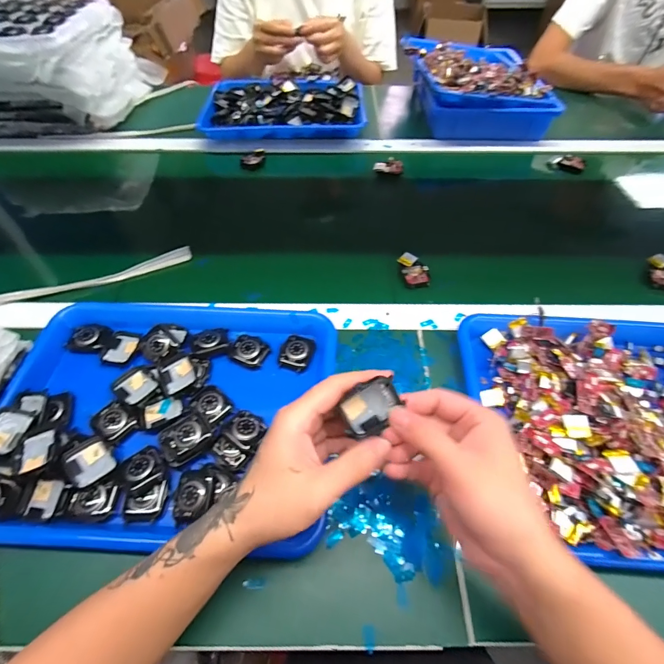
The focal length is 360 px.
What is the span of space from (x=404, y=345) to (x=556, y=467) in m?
0.192

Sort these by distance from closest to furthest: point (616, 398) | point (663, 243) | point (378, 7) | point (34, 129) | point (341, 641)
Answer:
point (341, 641) < point (616, 398) < point (34, 129) < point (378, 7) < point (663, 243)

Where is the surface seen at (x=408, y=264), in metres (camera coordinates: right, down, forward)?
(0.106, -0.094, 0.501)

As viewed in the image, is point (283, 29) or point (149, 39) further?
point (149, 39)

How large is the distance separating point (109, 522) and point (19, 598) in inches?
3.90

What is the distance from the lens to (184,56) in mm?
1612

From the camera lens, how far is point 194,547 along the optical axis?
0.235m

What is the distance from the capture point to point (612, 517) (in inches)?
11.62

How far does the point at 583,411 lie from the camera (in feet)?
1.105

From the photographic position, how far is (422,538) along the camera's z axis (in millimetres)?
318

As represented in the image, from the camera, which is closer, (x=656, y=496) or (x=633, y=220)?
(x=656, y=496)

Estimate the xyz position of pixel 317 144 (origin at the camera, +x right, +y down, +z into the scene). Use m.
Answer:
(-0.028, -0.365, 0.702)

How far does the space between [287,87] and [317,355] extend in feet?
2.219

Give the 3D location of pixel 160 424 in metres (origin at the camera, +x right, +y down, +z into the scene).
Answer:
(-0.173, 0.094, 0.365)

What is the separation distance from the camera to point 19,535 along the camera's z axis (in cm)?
31.0

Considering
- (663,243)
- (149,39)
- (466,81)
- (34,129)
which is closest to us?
(466,81)

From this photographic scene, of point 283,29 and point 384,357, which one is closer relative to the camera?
point 384,357

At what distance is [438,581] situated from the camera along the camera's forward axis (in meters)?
0.300

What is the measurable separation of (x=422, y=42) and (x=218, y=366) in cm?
81.7

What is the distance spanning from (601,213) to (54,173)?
1508mm

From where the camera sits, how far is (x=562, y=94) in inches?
35.69

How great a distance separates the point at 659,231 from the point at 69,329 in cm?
143.0

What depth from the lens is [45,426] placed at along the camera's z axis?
352 millimetres
